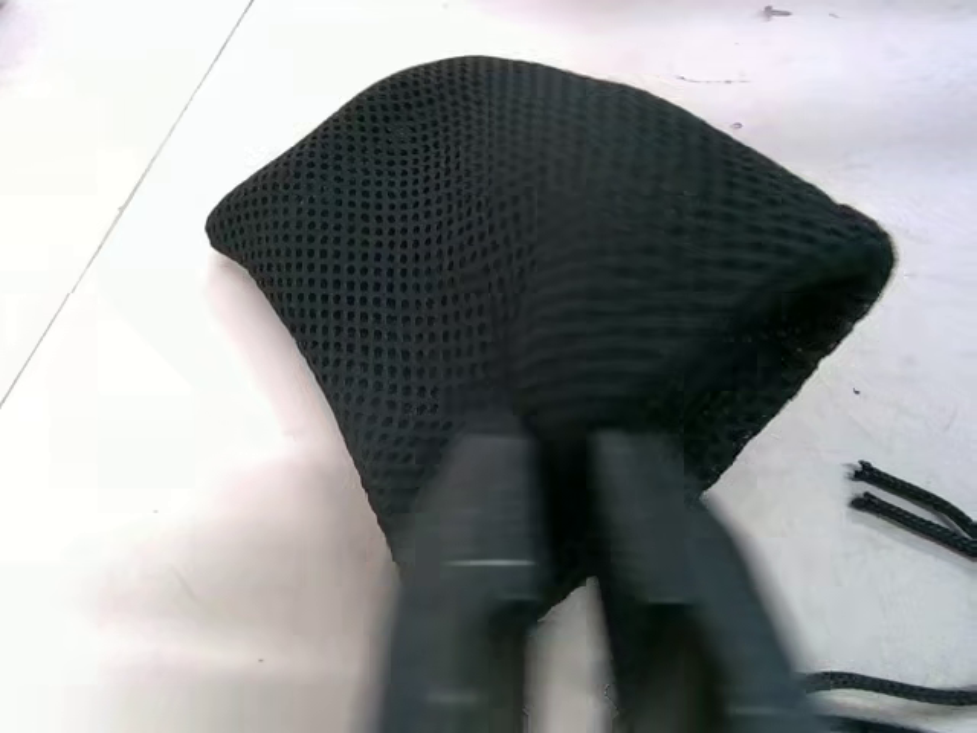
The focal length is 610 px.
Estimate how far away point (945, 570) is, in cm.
10.1
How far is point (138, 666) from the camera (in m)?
0.113
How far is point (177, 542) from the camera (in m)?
0.123
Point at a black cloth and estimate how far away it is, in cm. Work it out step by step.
Pixel: (530, 240)
Edges: (334, 406), (760, 156)
Size in the image = √((760 − 334)² + (406 − 156)²) = 494 px
Real size ≈ 9.0 cm
Distance = focal length × real size / size in the image = 610 × 9.0 / 494 = 11.1 cm
